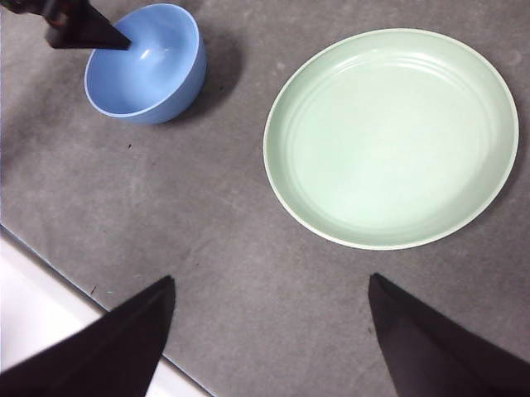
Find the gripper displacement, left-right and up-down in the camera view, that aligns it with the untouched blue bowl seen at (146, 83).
0.144 m left; 0.039 m up
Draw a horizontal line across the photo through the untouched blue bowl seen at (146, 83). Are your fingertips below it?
yes
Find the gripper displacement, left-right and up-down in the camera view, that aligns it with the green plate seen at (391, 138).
0.104 m right; 0.002 m up
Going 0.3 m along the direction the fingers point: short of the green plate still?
no
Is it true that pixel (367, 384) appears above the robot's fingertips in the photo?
no
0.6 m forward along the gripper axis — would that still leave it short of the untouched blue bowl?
no
